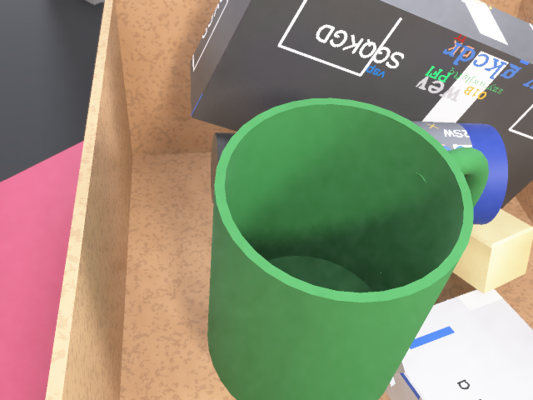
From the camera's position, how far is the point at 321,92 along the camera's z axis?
0.309 meters

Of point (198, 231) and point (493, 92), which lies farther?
point (198, 231)

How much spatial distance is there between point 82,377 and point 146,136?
261mm

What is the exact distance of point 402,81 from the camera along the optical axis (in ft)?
1.011

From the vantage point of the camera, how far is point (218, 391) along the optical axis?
0.326 m

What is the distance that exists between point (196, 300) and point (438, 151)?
0.626ft

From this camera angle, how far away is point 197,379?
331mm

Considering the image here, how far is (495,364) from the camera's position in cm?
31.1

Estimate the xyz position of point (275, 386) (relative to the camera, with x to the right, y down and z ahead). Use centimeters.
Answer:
(0.3, 6.4, 23.3)

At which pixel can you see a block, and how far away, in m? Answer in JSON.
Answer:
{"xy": [495, 252], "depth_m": 0.330}

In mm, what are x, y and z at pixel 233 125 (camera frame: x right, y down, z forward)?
(-15, -35, 319)

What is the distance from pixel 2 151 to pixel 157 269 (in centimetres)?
145.3

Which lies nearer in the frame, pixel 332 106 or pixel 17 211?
pixel 332 106

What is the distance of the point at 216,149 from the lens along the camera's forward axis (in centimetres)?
28.0

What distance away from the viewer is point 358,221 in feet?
0.892

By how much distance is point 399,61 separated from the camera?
11.79 inches

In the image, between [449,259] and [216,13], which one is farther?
[216,13]

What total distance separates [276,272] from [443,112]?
17.3 cm
